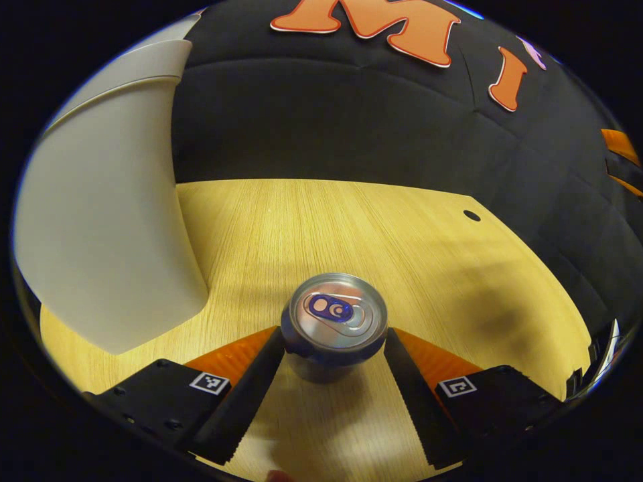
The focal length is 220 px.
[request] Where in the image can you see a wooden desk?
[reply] x=414, y=255
